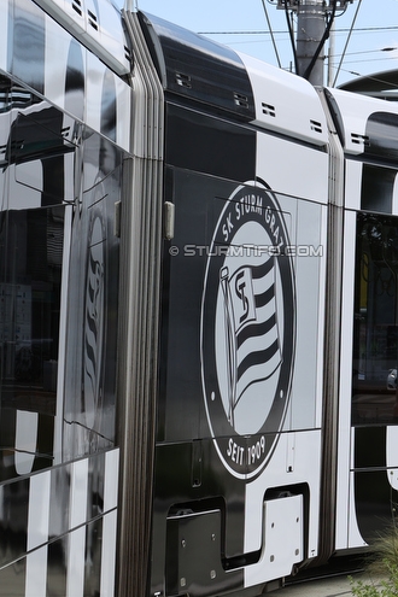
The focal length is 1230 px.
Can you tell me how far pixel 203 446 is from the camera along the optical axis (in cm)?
668

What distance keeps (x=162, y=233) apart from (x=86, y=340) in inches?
42.5

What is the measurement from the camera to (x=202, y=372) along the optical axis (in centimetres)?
669

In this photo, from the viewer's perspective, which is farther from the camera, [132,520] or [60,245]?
[132,520]

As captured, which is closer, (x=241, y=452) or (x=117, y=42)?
(x=117, y=42)

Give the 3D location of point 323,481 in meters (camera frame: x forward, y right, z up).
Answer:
(7.86, 0.80, -1.17)

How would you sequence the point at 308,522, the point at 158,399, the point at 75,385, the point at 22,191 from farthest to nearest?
the point at 308,522 > the point at 158,399 > the point at 75,385 > the point at 22,191

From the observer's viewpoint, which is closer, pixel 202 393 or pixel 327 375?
pixel 202 393

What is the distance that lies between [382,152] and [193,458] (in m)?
2.86

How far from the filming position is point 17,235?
4446 mm

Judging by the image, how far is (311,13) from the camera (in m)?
11.3

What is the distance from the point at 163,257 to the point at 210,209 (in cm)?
51

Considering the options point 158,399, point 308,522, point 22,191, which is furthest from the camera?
point 308,522

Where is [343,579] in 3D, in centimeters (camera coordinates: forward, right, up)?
(866, 101, -197)

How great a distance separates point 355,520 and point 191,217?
263cm

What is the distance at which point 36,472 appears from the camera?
4.80 metres

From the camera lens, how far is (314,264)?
7.78 metres

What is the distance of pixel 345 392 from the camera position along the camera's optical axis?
8022 millimetres

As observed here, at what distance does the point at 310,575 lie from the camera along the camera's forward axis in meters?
8.75

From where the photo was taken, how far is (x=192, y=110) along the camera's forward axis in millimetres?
6632

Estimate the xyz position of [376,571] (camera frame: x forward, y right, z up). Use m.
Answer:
(7.67, 1.11, -1.69)

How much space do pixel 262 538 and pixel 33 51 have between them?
3653 mm

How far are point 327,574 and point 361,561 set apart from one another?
1.87 feet
